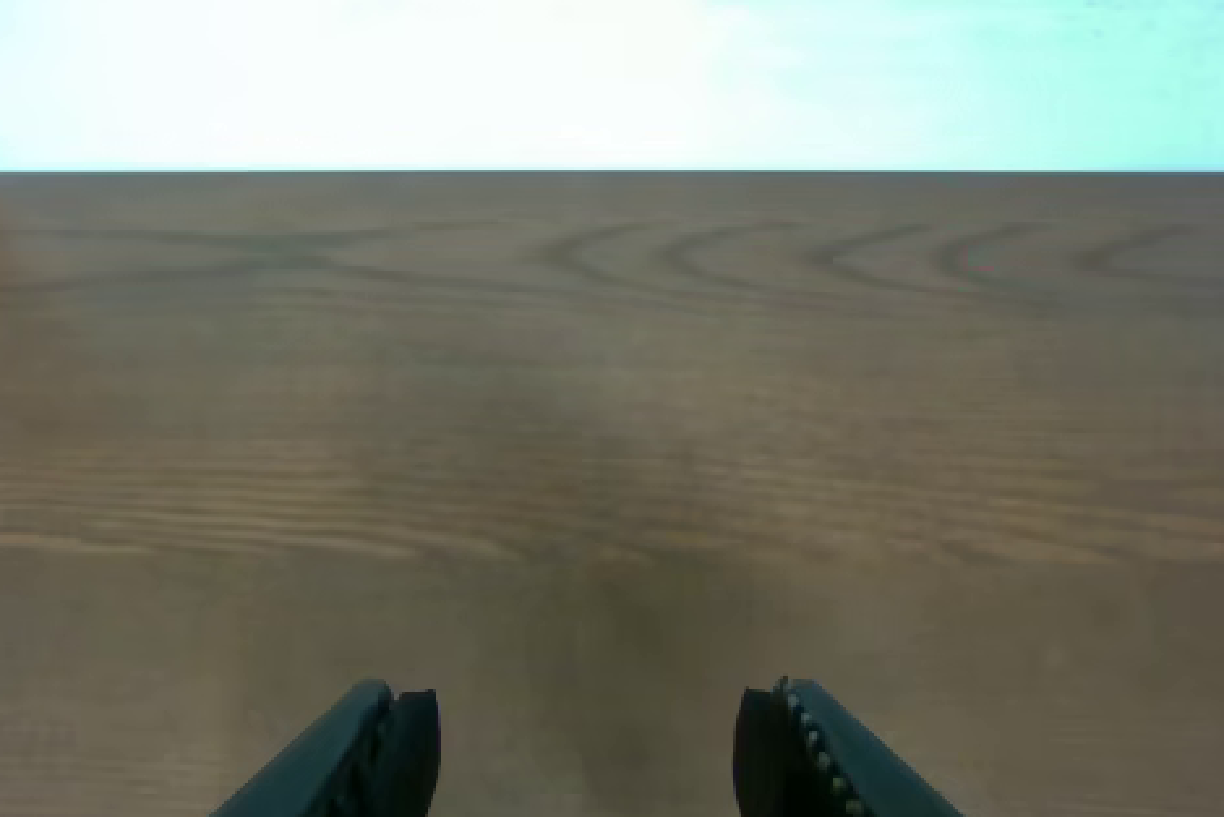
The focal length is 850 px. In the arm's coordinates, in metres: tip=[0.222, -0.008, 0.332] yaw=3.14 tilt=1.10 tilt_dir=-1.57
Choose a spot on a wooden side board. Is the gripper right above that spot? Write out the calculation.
Wooden side board: at (578, 450)
Going straight down, the gripper lands: below the picture
Offset right in the picture ≈ -0.007 m
Offset up in the picture ≈ 0.278 m
Picture right, in the arm's axes = (cos(yaw), sin(yaw)) = (cos(3.14), sin(3.14)) = (-1.000, 0.002)
Picture up, in the arm's axes = (-sin(yaw), cos(yaw)) = (-0.002, -1.000)
Move = offset right × picture right + offset up × picture up = -0.007 × (-1.000, 0.002) + 0.278 × (-0.002, -1.000) = (0.006, -0.278) m
New position = tip + move = (0.222, -0.008) + (0.006, -0.278) = (0.228, -0.286) m
Length of the move = √(0.006² + (-0.278)²) = 0.278 m
Lined up (within 0.02 m)? 0.278 ≥ 0.02, so no
